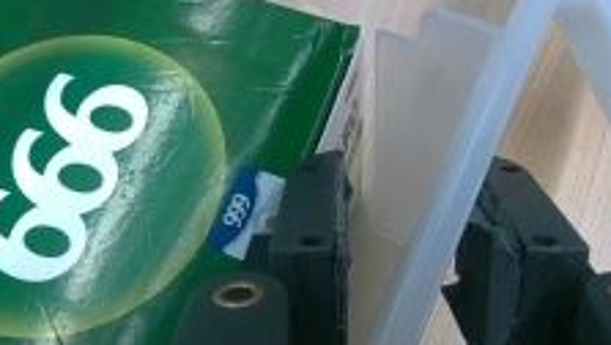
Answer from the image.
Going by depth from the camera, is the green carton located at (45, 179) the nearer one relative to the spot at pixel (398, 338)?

no

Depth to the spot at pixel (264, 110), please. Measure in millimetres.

It's 104 millimetres away.

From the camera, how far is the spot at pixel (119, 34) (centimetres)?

Close to 11.3 centimetres.

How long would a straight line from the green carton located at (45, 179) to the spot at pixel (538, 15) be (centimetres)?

8.2 centimetres

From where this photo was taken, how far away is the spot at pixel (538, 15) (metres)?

Close to 0.088 metres.

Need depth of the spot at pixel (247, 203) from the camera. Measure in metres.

About 0.097 metres from the camera.

